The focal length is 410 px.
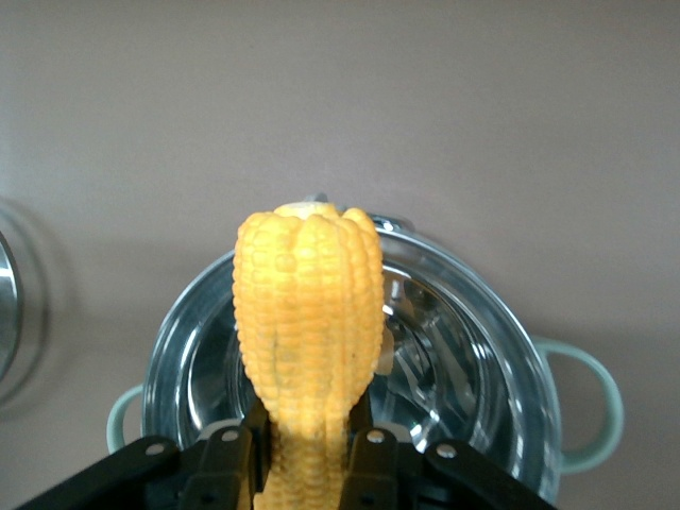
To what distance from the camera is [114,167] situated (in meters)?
0.40

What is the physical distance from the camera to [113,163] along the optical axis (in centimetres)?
40.4

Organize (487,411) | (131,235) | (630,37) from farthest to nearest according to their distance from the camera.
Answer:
(131,235) → (630,37) → (487,411)

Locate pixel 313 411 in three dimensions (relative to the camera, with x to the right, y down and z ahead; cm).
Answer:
(-0.9, 4.8, 12.8)

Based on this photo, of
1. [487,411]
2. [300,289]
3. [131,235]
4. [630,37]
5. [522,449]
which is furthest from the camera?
[131,235]

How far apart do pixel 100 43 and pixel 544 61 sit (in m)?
0.42

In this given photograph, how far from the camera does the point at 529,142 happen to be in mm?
336

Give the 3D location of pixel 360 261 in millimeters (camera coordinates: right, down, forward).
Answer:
(6, 2, 127)

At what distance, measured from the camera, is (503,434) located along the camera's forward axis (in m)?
0.23

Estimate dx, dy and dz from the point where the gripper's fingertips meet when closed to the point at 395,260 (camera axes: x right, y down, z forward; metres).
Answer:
(0.041, -0.057, 0.074)

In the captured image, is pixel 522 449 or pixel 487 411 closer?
pixel 522 449

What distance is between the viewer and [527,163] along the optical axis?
1.104ft

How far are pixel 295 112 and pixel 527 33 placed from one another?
0.20 meters

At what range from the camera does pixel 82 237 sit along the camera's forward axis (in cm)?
41.1

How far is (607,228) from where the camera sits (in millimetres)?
326

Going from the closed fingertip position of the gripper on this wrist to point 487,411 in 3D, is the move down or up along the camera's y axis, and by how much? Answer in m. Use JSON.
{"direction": "down", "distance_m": 0.035}

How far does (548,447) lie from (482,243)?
170mm

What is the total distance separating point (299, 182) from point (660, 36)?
30.9 cm

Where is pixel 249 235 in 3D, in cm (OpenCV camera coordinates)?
(-2.9, -0.7, 12.6)

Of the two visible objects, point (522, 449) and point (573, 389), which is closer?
point (522, 449)

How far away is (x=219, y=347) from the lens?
9.96 inches

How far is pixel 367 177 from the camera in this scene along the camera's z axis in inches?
14.17

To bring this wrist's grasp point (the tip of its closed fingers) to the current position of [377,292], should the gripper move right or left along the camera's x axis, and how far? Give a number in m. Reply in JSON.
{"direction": "right", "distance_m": 0.022}

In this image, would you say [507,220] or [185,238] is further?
[185,238]

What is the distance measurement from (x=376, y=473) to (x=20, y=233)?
481 millimetres

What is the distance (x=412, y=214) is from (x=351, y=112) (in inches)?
4.15

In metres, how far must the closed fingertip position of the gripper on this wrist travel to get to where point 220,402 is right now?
0.12
